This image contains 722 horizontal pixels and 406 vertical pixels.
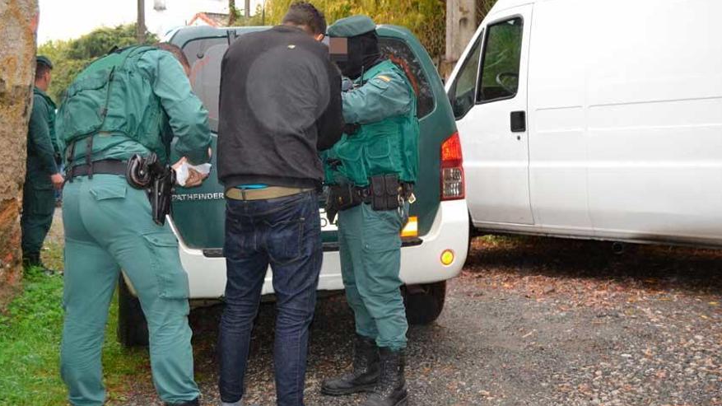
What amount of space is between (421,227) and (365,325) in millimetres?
602

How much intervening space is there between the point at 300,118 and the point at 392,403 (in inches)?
54.5

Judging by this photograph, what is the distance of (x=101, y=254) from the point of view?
11.8 feet

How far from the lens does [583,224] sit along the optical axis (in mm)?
6591

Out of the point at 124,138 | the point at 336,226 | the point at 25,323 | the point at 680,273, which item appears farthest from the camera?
the point at 680,273

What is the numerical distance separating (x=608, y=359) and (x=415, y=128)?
164cm

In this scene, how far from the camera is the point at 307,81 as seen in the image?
3.56 metres

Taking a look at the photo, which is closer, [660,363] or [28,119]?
[660,363]

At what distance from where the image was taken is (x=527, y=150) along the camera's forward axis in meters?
6.84

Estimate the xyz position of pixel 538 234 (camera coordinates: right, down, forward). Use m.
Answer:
(1.41, 0.25, 7.03)

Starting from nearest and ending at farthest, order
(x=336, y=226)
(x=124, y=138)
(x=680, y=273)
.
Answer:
(x=124, y=138), (x=336, y=226), (x=680, y=273)

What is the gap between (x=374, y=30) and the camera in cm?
409

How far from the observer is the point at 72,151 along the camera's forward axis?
3.59 metres

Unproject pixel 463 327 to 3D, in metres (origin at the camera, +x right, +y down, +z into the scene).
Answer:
(0.63, 0.77, 5.47)

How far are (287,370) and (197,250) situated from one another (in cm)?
94

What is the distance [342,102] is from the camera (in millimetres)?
3783

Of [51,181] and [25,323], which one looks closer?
[25,323]

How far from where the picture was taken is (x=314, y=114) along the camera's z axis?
359 centimetres

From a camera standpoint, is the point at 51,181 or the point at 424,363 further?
the point at 51,181

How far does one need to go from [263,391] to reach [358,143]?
1.33 metres

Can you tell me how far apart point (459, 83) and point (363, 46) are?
3639 millimetres

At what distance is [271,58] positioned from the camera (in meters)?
3.54

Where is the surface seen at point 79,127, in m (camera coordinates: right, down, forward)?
(-1.13, -0.30, 3.54)
